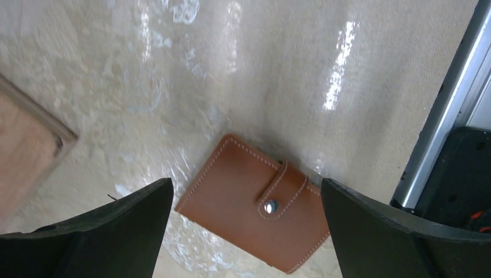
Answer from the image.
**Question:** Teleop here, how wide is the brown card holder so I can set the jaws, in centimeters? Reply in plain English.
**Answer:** 10.5 cm, roughly.

